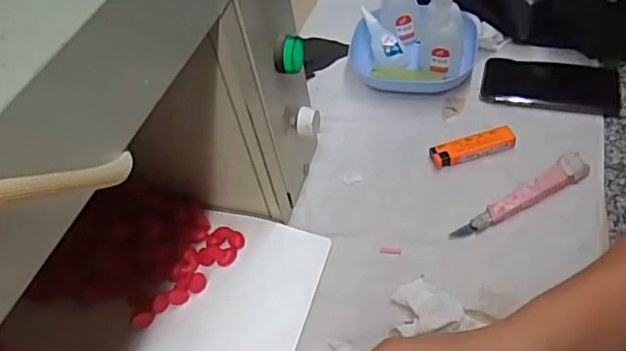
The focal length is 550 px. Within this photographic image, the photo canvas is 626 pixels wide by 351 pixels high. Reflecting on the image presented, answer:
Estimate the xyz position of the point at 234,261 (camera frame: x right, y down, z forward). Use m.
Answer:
(-0.063, 0.071, 0.460)

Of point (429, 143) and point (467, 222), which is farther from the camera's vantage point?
point (429, 143)

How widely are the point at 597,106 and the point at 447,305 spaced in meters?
0.280

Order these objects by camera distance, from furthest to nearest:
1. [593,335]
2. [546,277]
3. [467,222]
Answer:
1. [467,222]
2. [546,277]
3. [593,335]

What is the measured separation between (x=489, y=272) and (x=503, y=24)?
0.312 m

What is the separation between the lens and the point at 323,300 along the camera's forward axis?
0.440m

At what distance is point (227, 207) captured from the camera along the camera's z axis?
50.1 centimetres

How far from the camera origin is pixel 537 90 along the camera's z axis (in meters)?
0.559

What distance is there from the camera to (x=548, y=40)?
1.963 feet

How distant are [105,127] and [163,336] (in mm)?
162

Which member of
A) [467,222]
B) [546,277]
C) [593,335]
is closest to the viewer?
[593,335]

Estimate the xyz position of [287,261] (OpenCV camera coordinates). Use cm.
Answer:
(-2.0, 7.2, 46.4)

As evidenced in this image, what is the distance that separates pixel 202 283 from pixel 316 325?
0.096 m

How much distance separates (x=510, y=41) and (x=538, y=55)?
37 millimetres

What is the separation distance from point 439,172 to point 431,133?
0.051 metres

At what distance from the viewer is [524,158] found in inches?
20.08

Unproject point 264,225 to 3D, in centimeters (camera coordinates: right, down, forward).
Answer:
(-4.1, 4.4, 48.3)

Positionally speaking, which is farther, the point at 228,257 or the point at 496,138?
the point at 496,138

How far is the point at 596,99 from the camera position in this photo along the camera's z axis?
54.0 centimetres

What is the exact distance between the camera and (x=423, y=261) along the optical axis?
17.79 inches

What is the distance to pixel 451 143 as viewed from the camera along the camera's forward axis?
1.695 feet

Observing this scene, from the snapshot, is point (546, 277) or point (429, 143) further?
point (429, 143)

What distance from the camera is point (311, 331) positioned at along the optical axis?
0.424 meters
